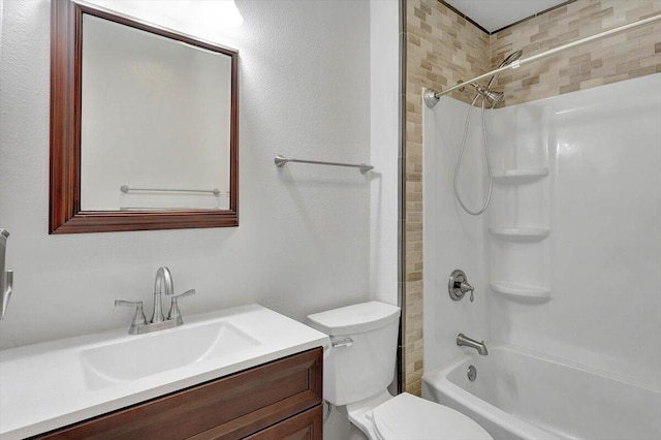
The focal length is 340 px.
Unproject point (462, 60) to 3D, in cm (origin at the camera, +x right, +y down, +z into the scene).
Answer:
(79, -95, 205)

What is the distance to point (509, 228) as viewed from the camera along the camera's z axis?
84.3 inches

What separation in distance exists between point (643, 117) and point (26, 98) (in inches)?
97.9

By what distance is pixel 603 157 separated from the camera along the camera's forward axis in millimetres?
1794

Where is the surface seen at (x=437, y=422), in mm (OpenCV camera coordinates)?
(401, 762, 1293)

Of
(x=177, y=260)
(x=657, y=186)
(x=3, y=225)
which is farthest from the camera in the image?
(x=657, y=186)

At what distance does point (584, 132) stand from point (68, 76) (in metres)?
2.31

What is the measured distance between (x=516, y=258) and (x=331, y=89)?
5.00ft

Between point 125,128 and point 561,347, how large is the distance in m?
2.37

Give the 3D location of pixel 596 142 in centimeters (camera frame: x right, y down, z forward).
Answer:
(140, -41, 182)

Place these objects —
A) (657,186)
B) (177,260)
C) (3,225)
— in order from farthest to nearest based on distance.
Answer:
(657,186)
(177,260)
(3,225)

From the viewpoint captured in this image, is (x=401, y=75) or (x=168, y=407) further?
(x=401, y=75)

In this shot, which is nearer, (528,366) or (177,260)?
(177,260)

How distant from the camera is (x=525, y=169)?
2.07 meters

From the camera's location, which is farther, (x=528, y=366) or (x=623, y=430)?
(x=528, y=366)

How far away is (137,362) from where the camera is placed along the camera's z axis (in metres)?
1.04

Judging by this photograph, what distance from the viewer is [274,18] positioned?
58.1 inches

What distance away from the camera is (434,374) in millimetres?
1750

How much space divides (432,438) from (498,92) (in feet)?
6.74

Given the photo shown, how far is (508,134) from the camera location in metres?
2.17

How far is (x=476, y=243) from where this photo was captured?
7.03 feet

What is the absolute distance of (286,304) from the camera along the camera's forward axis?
59.4 inches

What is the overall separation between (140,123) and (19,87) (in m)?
0.31
